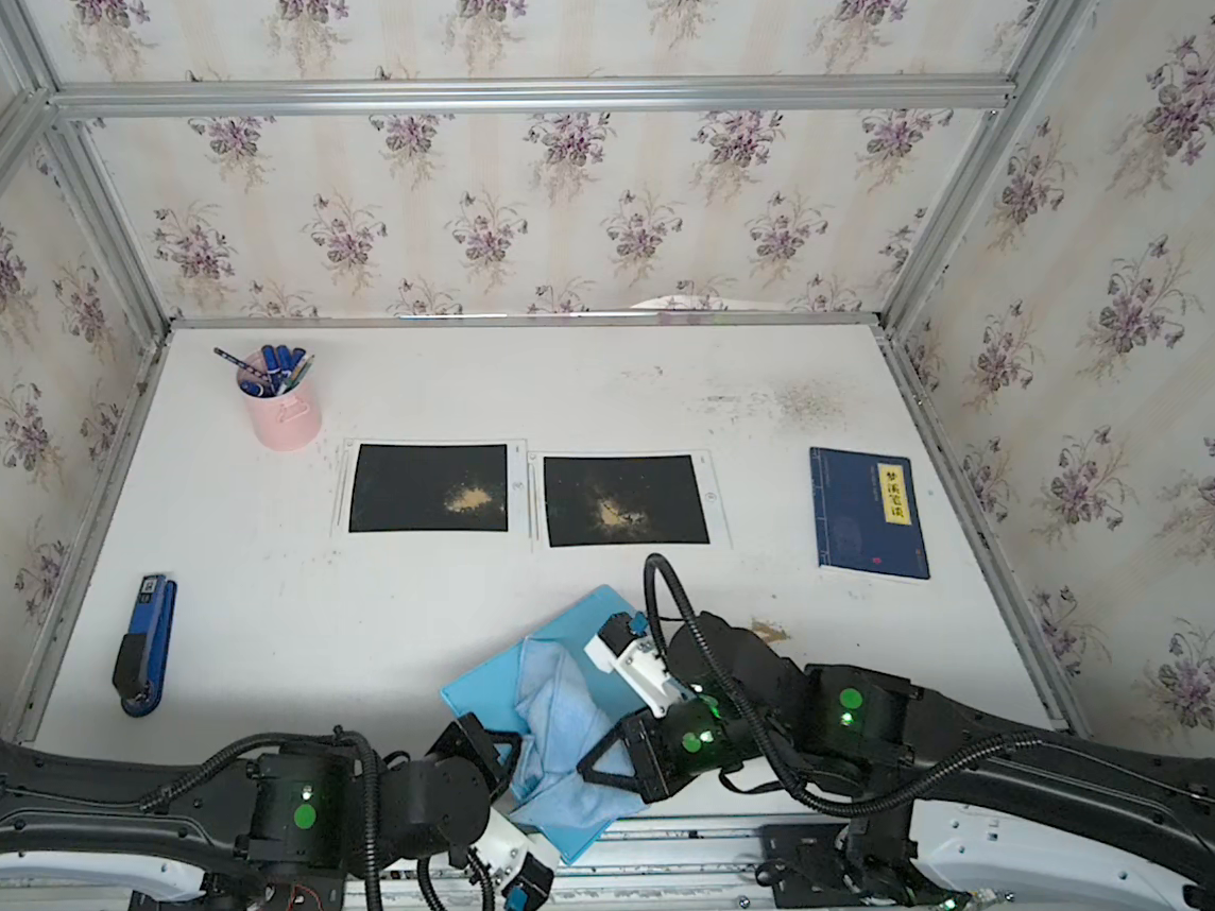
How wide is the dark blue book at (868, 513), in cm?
13.5
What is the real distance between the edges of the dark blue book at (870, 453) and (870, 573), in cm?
17.5
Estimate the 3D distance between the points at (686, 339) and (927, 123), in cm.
44.2
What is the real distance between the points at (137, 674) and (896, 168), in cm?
115.6
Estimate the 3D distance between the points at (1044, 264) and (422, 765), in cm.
93.4
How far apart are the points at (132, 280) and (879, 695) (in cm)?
109.9
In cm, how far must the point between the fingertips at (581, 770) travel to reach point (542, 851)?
8.2
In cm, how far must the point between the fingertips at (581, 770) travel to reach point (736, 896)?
20.8
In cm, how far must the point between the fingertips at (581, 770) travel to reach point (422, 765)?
22.8
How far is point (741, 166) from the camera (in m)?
1.096
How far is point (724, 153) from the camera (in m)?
1.082
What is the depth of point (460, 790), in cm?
55.1
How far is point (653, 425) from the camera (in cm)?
112.1
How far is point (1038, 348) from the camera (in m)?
0.986
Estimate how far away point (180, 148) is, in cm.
104.5
